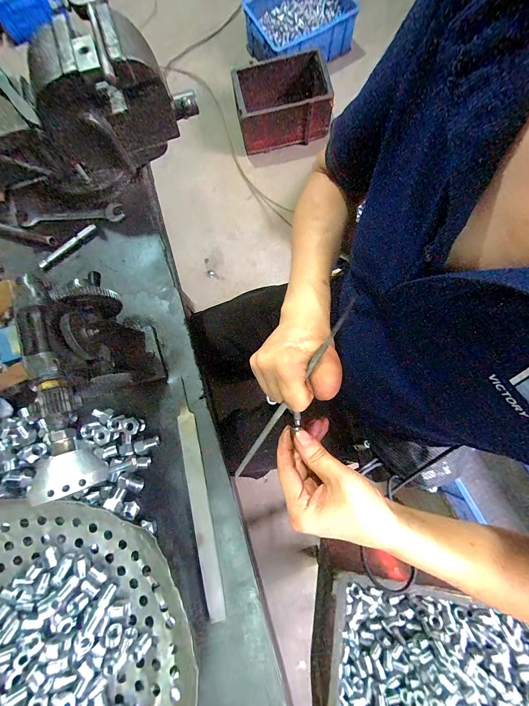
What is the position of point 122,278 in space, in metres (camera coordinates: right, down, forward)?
(-0.226, -0.118, 0.436)

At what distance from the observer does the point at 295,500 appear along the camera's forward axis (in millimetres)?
231

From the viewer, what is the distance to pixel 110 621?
0.966ft

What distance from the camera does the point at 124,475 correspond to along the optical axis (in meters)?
0.363

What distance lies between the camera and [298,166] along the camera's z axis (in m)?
1.213

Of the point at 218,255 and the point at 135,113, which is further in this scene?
the point at 218,255

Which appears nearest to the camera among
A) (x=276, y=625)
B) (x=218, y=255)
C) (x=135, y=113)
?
(x=135, y=113)

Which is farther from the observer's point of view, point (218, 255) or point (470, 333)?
point (218, 255)

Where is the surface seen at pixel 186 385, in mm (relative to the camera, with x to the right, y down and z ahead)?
(-115, 48, 402)

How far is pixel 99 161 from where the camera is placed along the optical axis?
0.431 meters

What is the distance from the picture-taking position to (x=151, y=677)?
29.1 cm

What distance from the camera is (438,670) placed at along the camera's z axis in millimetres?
384

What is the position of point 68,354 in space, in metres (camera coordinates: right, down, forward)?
(-0.206, 0.002, 0.288)

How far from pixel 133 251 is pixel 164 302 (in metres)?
0.104

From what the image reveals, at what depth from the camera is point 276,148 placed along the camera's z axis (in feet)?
3.818

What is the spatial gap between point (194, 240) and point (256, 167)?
437 mm

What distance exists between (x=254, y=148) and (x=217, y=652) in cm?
146.2

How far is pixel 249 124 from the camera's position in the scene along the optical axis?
1071 millimetres

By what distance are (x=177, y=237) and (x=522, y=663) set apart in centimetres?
128.6

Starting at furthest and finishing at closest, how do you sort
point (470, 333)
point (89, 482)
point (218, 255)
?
point (218, 255)
point (470, 333)
point (89, 482)

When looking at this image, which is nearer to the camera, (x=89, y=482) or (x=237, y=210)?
(x=89, y=482)

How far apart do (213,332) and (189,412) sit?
0.238m

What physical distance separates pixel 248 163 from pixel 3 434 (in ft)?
4.036
